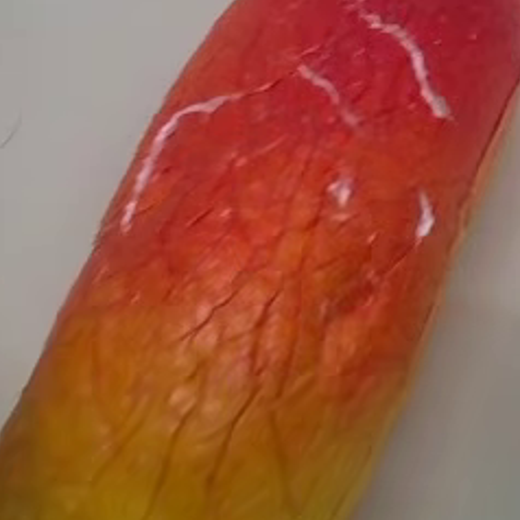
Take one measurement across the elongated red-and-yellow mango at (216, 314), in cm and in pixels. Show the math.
Actual span ≈ 4.2 cm
Edge pixels: (91, 254), (398, 401)
Apparent span = √((398 − 91)² + (401 − 254)²) = 340 px
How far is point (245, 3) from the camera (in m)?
0.130
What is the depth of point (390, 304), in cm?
9.9
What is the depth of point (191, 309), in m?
0.096
